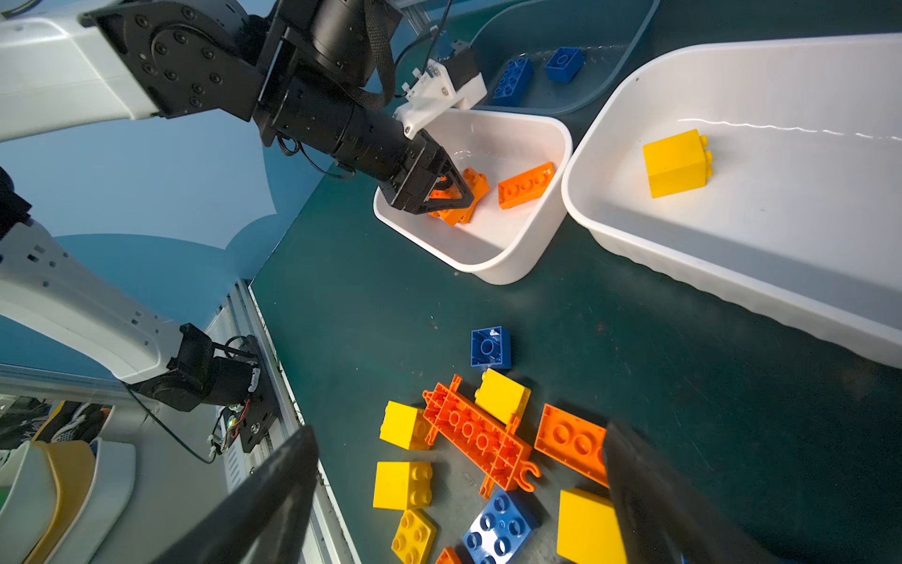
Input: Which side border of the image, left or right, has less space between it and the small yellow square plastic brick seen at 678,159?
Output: Right
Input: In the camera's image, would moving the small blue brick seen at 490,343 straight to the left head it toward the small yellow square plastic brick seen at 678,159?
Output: No
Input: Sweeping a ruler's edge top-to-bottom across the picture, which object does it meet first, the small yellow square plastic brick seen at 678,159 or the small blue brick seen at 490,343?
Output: The small yellow square plastic brick
